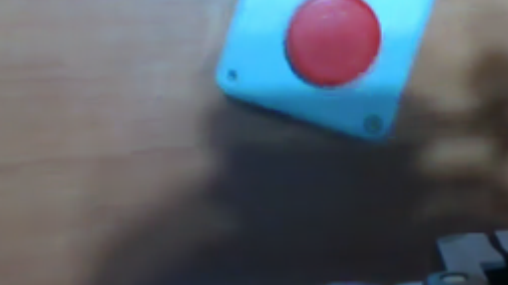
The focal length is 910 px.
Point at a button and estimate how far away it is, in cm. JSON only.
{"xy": [332, 33], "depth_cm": 33.1}
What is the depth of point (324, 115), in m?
0.353
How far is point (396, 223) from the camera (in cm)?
43.6
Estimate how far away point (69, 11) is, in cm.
40.7
